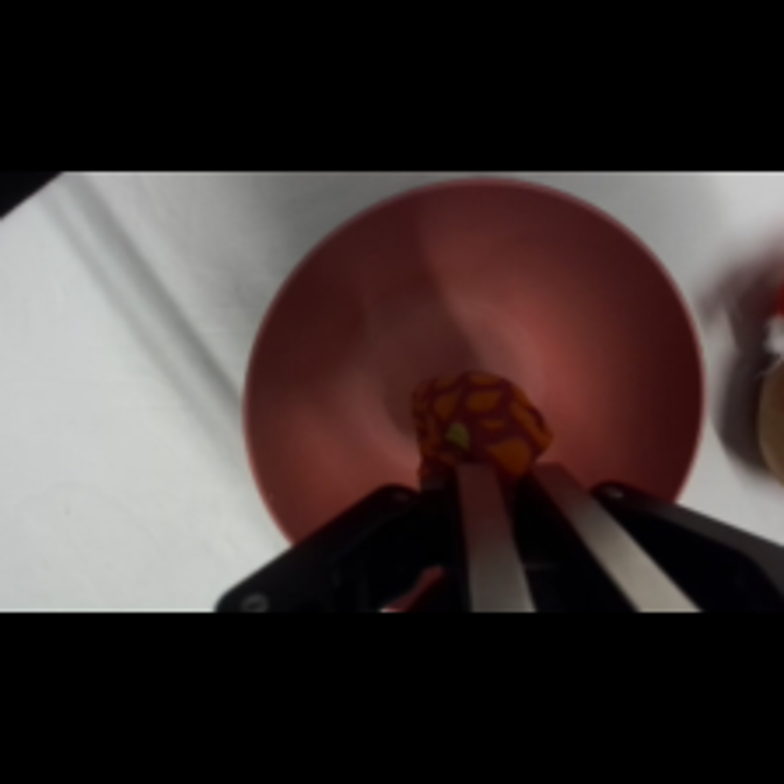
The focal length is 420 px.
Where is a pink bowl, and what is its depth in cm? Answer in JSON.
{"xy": [540, 288], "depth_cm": 19.3}
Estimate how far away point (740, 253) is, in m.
0.201
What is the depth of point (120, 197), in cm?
19.9
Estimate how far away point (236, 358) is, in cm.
21.6
